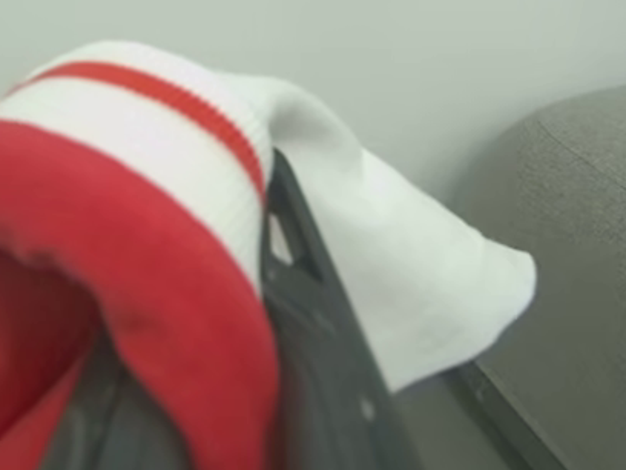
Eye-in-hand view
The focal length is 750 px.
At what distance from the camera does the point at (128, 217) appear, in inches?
Around 2.8 inches.
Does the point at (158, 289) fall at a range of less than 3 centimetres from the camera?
No.
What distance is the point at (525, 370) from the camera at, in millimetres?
Around 634 millimetres.
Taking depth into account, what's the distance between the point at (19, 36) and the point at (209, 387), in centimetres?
Around 47.2 centimetres.
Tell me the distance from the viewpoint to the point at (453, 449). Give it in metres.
Around 0.755 metres.
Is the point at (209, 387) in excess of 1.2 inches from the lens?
Yes.
